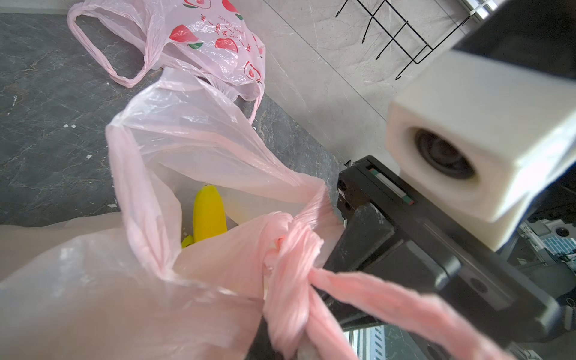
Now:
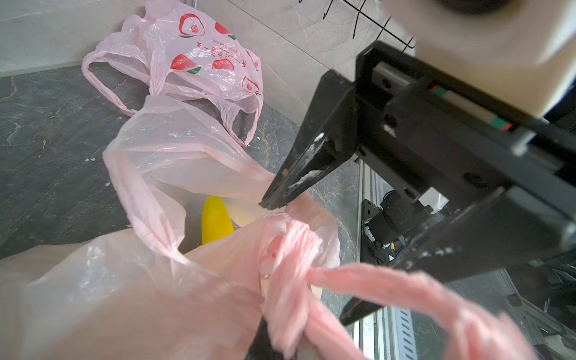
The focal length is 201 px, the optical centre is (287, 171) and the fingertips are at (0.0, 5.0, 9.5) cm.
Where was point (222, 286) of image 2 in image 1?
[220, 295]
